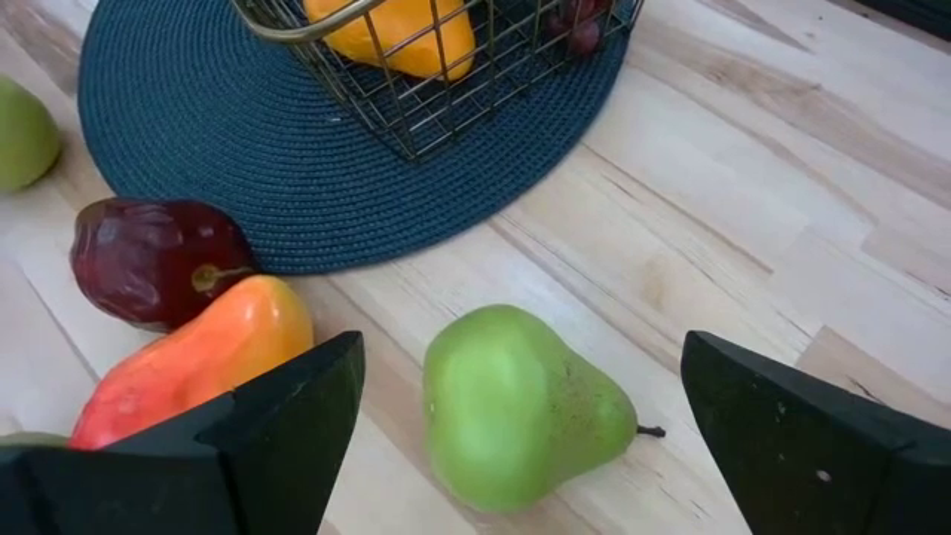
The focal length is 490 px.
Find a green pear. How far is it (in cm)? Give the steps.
Location: (529, 413)
Endpoints: (473, 310), (564, 481)
Size in the image = sqrt((564 - 473)^2 + (481 - 310)^2) = 194 px
Actual size ≈ 6.8 cm
Depth = focal length * actual size / size in the image = 490 * 6.8 / 194 = 17.2 cm
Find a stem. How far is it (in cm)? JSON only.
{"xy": [656, 431], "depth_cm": 20.8}
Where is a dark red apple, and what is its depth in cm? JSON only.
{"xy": [159, 254], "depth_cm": 21.0}
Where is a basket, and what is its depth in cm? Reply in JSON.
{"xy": [510, 43], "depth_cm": 29.2}
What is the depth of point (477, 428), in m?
0.161
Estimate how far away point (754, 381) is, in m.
0.082
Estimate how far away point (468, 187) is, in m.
0.263
